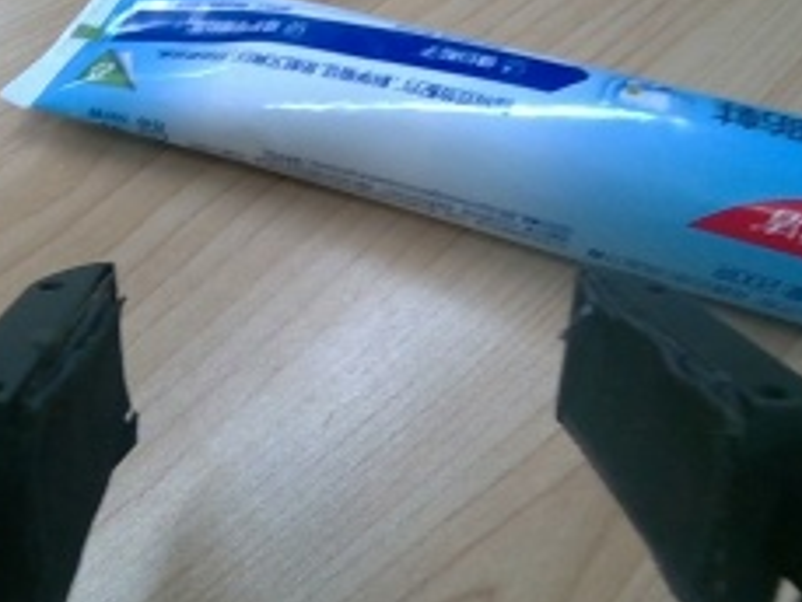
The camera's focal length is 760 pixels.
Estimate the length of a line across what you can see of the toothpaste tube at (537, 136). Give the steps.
Physical size ≈ 3.6 cm
Edges: (513, 241), (556, 60)
Size in pixels = √((556 - 513)² + (241 - 60)²) = 186 px
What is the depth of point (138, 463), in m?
0.142
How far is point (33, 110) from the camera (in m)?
0.185
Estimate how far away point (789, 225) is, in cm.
13.3
